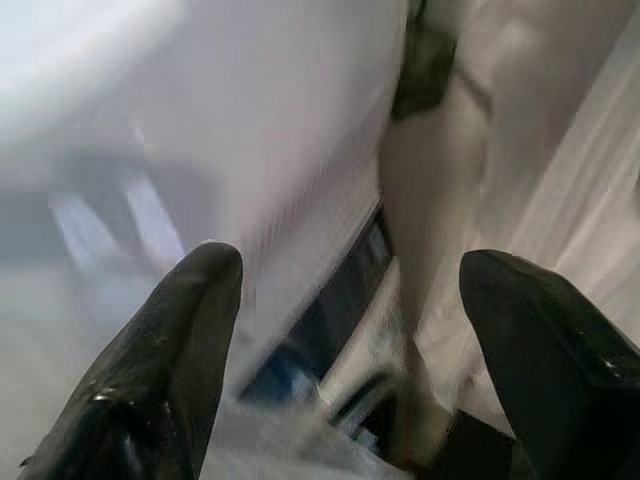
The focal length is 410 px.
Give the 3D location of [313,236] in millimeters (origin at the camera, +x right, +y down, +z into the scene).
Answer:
(-9, -1, 356)

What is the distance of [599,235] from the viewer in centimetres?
31.1

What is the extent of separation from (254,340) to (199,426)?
0.870 ft

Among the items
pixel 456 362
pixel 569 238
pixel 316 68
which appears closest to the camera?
pixel 316 68

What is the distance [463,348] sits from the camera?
0.52 metres

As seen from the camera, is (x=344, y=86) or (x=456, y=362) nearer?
(x=344, y=86)

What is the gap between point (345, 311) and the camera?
0.42 metres

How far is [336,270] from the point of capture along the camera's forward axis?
1.327 feet

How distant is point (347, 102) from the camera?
0.933ft

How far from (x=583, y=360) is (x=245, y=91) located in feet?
0.56

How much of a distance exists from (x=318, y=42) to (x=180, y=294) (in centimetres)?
19.7

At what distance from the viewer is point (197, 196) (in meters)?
0.18

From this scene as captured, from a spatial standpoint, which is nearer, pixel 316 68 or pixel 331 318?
pixel 316 68

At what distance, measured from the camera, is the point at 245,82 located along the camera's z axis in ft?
0.61

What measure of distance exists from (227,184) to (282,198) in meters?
0.07

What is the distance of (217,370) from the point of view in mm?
84

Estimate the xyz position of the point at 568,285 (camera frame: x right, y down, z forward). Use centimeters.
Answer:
(4.5, 0.9, 7.5)

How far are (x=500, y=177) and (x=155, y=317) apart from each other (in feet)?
1.28

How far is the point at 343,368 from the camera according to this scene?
430 mm

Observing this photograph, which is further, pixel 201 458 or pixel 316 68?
pixel 316 68

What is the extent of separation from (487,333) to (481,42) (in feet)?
1.22

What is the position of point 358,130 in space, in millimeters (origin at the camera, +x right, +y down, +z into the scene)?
(29, -88, 335)

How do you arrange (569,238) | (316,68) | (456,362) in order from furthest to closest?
1. (456,362)
2. (569,238)
3. (316,68)
